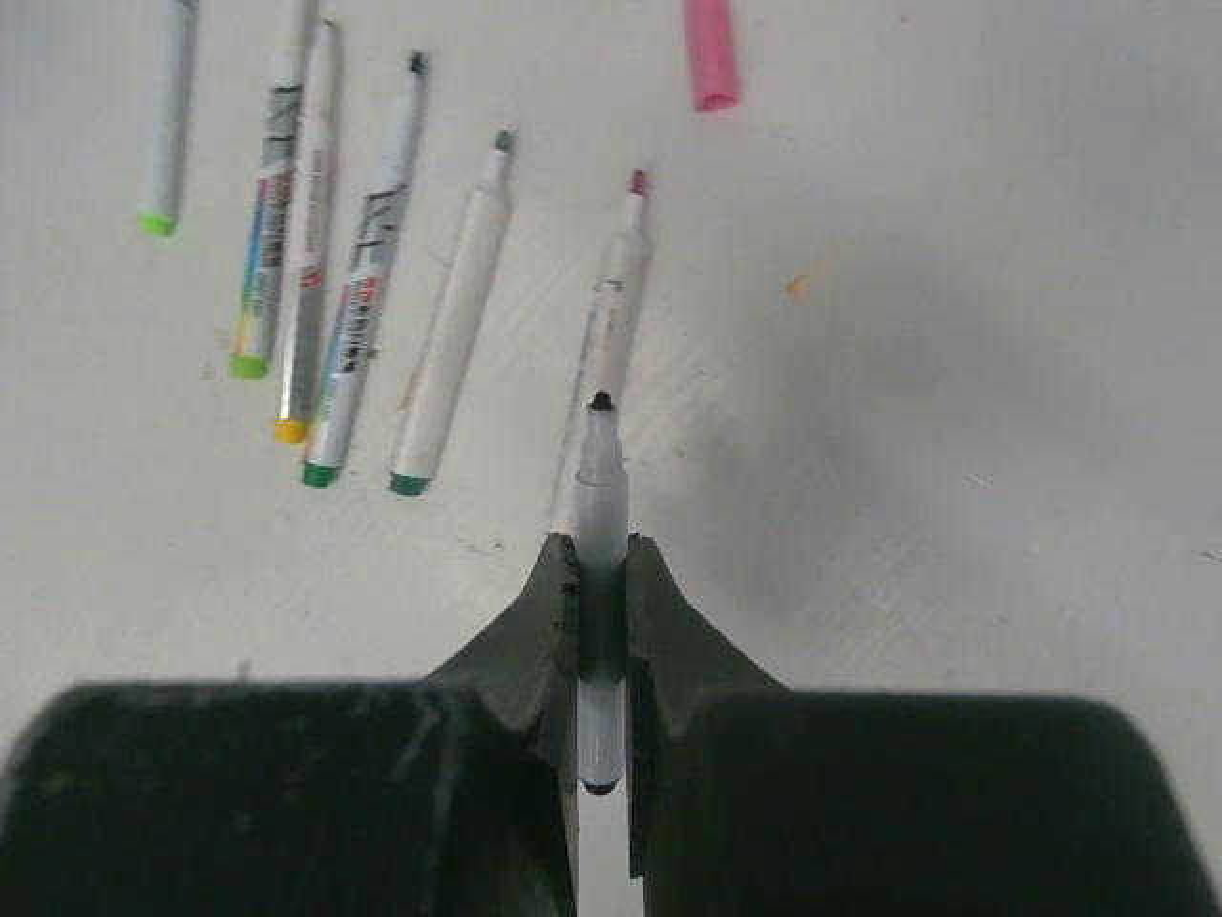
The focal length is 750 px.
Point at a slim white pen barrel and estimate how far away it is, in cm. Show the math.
Pixel: (482, 234)
Edges: (410, 476), (505, 152)
Size in the image = sqrt((505 - 410)^2 + (476 - 152)^2) = 338 px
Actual size: about 10.0 cm
Distance from the camera = focal length * actual size / size in the image = 750 * 10.0 / 338 = 22.2 cm
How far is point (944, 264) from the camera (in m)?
0.20
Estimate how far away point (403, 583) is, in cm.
23.6
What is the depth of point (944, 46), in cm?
19.7
